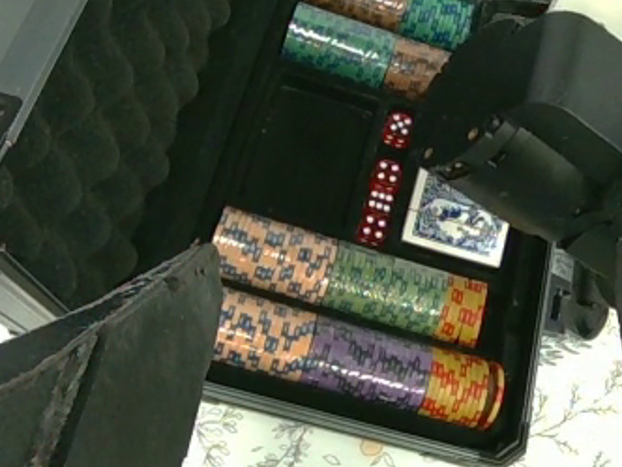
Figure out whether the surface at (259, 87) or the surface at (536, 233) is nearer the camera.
the surface at (536, 233)
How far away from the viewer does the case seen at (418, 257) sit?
around 17.8 in
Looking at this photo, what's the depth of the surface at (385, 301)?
around 16.6 in
